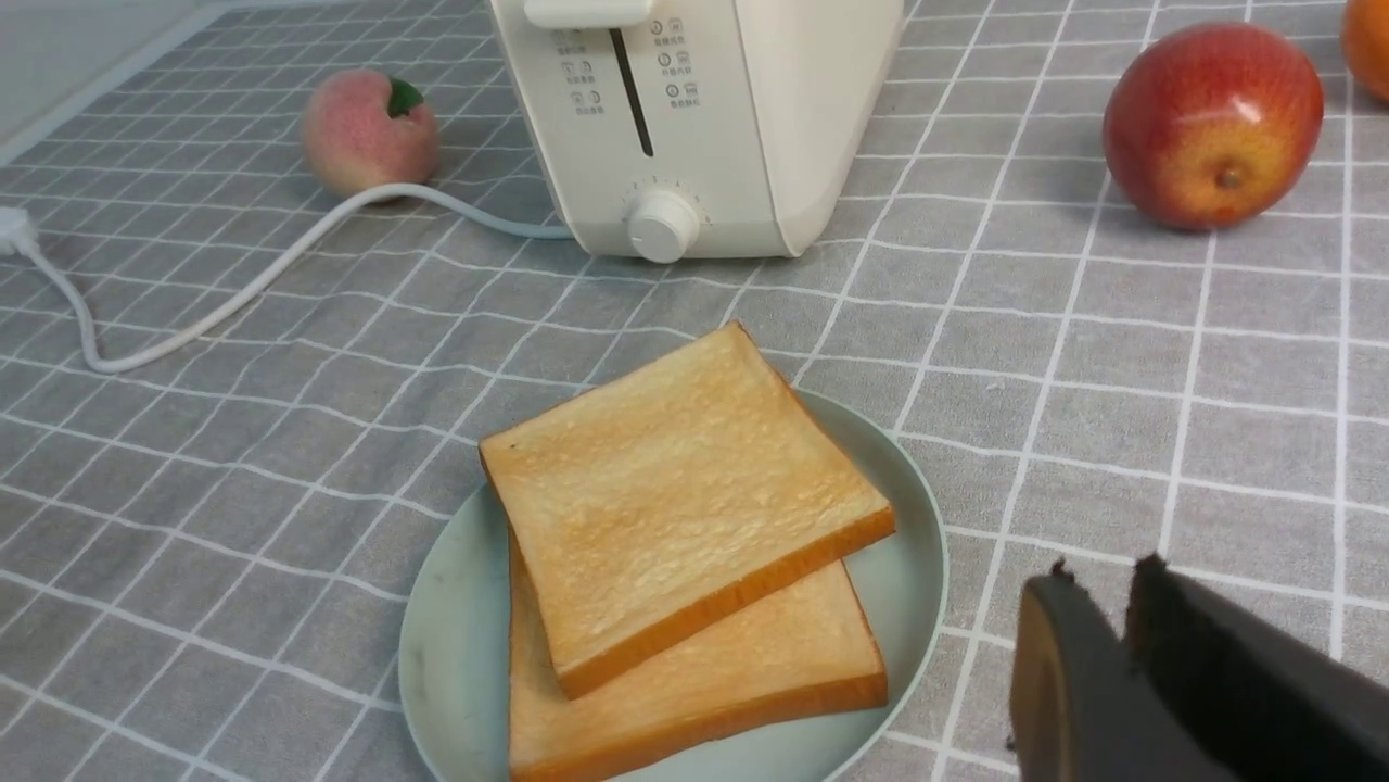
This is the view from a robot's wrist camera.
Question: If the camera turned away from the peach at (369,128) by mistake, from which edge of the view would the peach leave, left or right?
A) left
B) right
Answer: A

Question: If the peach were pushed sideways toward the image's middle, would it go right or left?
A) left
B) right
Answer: B

